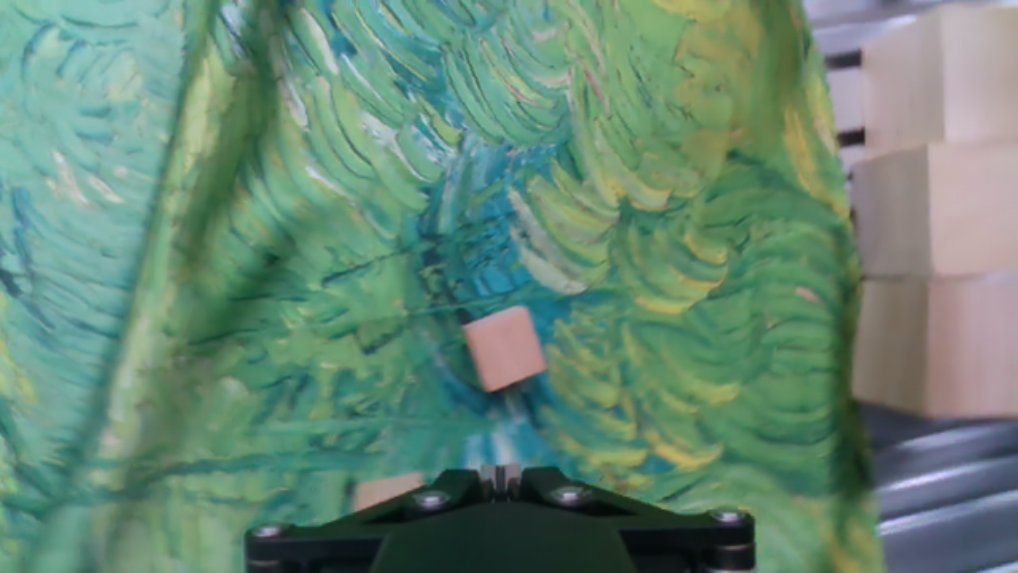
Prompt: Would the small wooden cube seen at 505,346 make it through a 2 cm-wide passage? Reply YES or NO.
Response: NO

